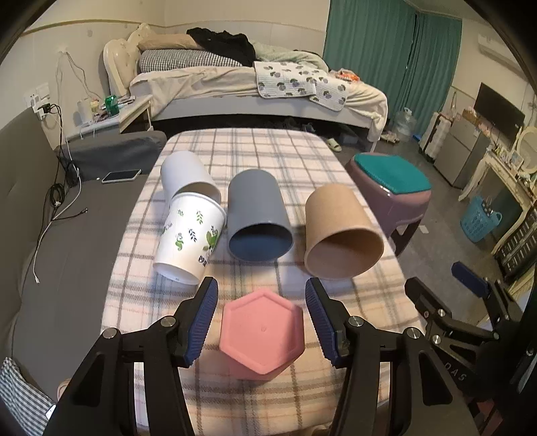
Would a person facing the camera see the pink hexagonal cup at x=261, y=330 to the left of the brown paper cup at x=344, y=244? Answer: no
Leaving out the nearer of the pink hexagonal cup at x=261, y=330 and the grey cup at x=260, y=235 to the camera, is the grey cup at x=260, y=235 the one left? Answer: yes
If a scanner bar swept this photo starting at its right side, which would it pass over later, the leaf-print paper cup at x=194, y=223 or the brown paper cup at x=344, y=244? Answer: the leaf-print paper cup
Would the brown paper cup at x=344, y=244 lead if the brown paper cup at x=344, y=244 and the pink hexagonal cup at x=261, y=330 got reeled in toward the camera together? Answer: no
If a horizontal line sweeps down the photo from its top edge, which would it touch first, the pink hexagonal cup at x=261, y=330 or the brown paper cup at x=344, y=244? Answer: the brown paper cup
